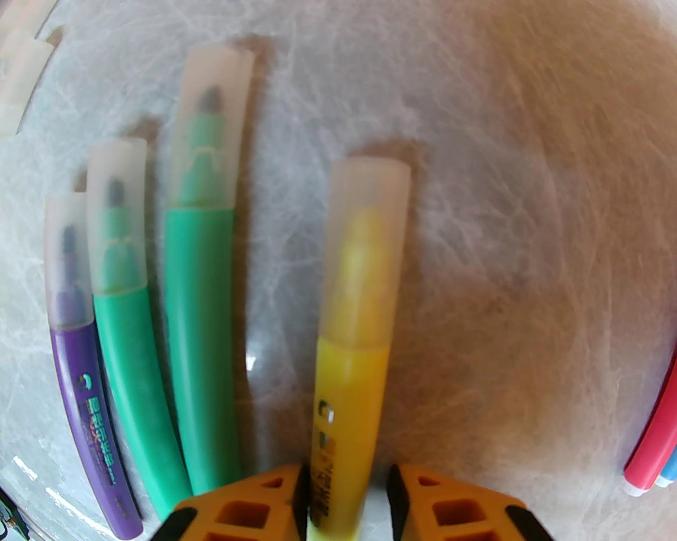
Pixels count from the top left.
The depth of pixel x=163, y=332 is 8 cm.
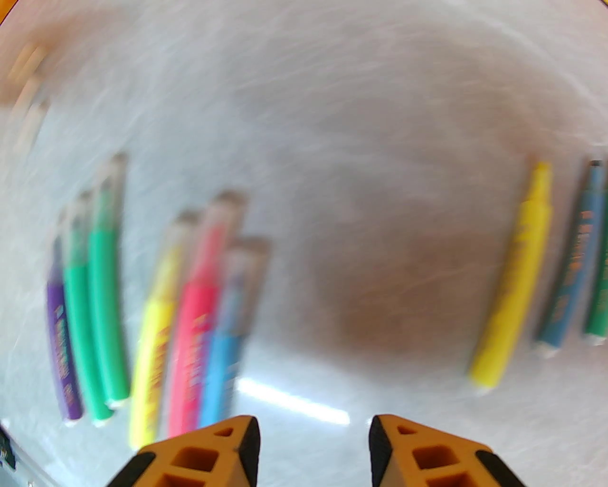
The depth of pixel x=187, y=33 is 14 cm.
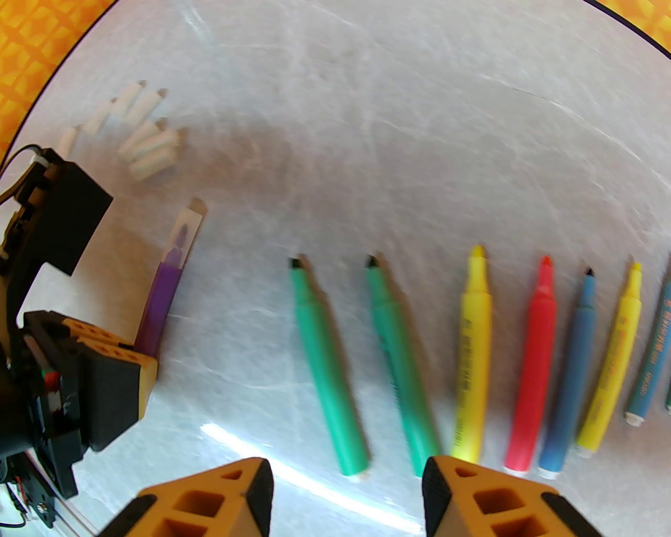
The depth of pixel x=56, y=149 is 26 cm.
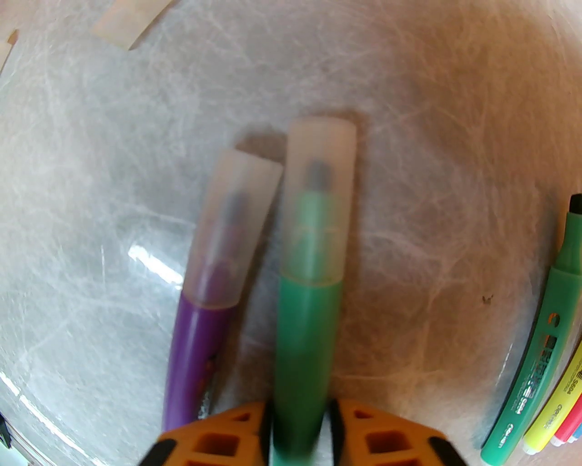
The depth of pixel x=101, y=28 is 6 cm.
